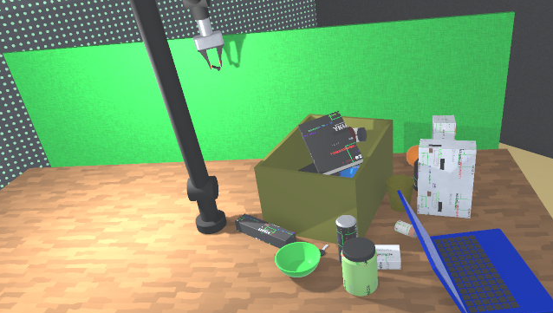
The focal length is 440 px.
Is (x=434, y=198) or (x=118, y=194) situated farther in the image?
(x=118, y=194)

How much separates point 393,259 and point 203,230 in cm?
58.6

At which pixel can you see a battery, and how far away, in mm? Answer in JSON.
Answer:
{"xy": [405, 229], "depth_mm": 1222}

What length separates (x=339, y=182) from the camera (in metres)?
1.15

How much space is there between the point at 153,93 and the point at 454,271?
136.7cm

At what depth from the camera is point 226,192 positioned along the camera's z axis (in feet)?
5.22

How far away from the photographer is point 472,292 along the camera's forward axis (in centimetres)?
100.0

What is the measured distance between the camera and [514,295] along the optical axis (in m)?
0.98

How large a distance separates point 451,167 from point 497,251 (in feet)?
0.83

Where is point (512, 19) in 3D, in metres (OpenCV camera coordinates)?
(0.833, -0.484, 1.515)

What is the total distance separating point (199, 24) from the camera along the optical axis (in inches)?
61.63

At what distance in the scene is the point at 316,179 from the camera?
117.6cm

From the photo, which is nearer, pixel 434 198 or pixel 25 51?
pixel 434 198

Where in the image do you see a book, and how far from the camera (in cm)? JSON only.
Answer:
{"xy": [330, 144], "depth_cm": 133.1}

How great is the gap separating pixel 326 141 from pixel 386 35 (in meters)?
0.55

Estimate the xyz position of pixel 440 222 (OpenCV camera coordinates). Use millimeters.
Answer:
(484, 194, 1268)

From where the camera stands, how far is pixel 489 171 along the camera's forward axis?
1.48 metres

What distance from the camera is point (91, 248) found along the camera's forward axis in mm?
1398

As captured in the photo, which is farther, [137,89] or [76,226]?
[137,89]

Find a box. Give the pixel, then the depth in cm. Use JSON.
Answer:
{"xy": [264, 231], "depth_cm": 128.8}
